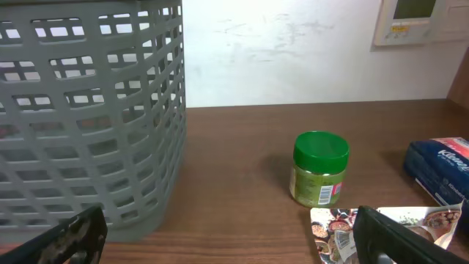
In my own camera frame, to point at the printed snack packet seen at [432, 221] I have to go down.
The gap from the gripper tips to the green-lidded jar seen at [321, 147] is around 220 millimetres.
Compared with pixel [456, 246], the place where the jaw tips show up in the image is higher.
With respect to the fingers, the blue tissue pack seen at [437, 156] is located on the right.
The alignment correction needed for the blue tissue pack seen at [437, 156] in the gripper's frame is 270 millimetres right and 89 millimetres down.
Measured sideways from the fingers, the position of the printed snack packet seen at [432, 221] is 191 millimetres right.
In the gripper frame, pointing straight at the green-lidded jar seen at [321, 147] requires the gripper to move down.
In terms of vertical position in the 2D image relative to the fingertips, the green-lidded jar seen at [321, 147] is further up.
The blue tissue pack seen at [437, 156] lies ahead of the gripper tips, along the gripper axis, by 200 millimetres.
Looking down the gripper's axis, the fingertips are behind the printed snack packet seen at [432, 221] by 99 millimetres.
